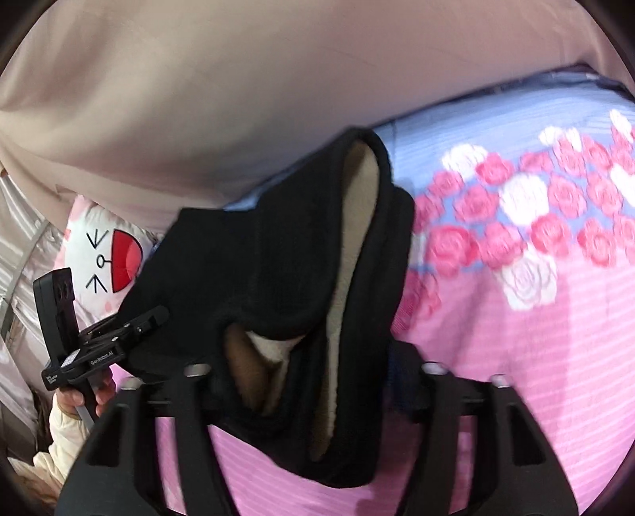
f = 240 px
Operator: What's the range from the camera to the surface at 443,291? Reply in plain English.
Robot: It's about 4.3 inches away.
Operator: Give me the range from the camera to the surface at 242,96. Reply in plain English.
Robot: Depth: 6.3 inches.
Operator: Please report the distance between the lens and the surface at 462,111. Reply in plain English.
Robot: The depth is 6.5 inches.
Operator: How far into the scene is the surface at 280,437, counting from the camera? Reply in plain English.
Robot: Looks like 3.1 inches.
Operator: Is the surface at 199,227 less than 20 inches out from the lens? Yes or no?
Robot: yes
